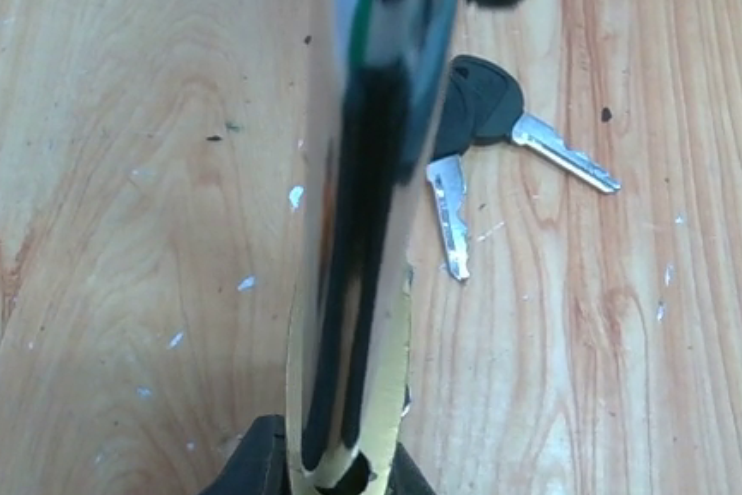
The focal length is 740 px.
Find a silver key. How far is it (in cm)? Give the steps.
Position in the image: (458, 242)
Endpoints: (441, 157), (468, 278)
Span in pixels = √((468 - 441)² + (278 - 157)²) = 124 px
True span ≈ 3.2 cm
Depth = focal length · true span / span in pixels = 740 · 3.2 / 124 = 19.1 cm
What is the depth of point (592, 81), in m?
0.202
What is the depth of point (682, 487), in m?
0.164
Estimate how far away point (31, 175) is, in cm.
18.0
